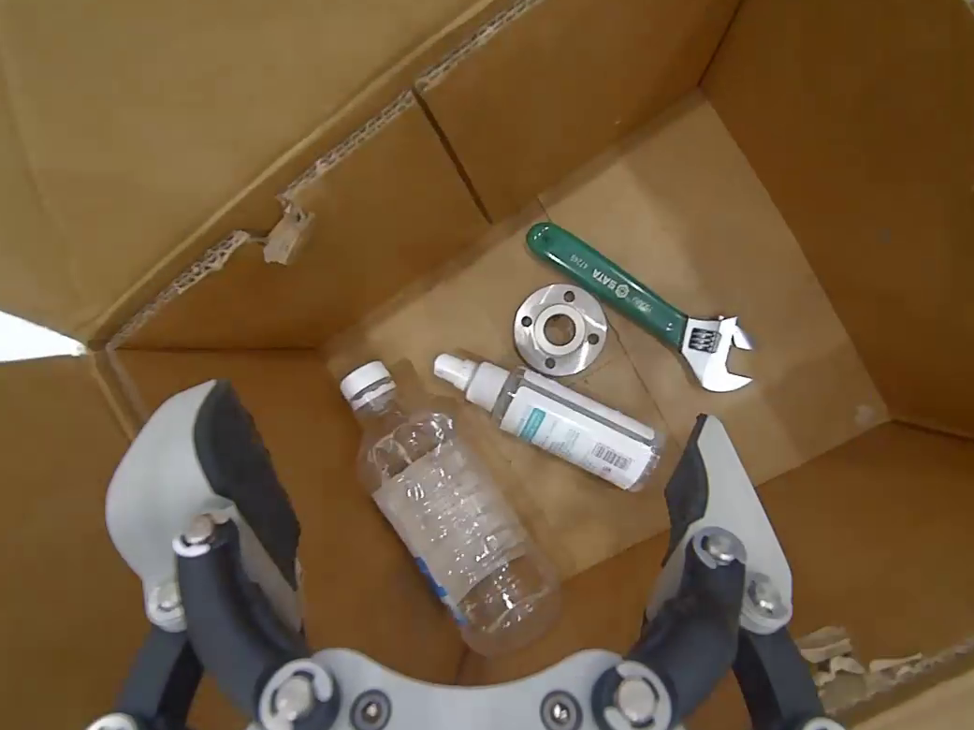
Is the printed label at (573, 426) found to the left or right of the white cap at (366, 382) in this wrist-cam image?

right

For grasp planning: is the width of the printed label at (573, 426) less than 0.057 metres? (Y/N)

Y

